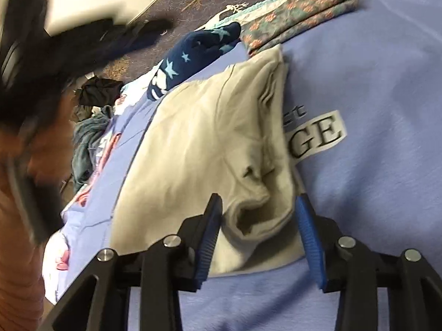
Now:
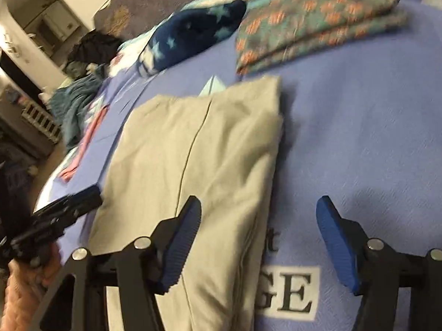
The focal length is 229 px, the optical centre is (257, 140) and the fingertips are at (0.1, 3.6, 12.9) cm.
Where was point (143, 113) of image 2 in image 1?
[173, 95]
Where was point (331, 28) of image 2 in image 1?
[309, 15]
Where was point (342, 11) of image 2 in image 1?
[314, 4]
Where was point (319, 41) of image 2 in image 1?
[302, 24]
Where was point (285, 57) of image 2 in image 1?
[281, 38]
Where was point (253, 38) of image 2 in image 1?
[256, 31]
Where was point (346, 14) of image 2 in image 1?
[317, 5]
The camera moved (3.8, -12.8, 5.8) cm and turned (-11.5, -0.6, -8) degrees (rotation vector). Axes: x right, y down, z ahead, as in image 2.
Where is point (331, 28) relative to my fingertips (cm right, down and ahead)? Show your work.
Match in image 1: (309, 15)
Lens distortion: too large to triangulate
Estimated depth ≈ 22.2 cm
Right of the camera ≈ 8.3 cm
Down from the camera ≈ -12.5 cm
From the fingertips = (right, down, depth) - fingertips = (8.3, -12.5, 22.2) - (0.1, 3.6, 12.9) = (8.2, -16.1, 9.3) cm
Between the fingers? no
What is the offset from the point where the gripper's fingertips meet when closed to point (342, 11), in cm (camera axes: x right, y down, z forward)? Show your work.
Match in image 1: (314, 4)
Lens distortion: too large to triangulate
Estimated depth ≈ 21.8 cm
Right of the camera ≈ 9.8 cm
Down from the camera ≈ -14.9 cm
From the fingertips = (right, down, depth) - fingertips = (9.8, -14.9, 21.8) - (0.1, 3.6, 12.9) = (9.7, -18.5, 8.9) cm
Between the fingers? no
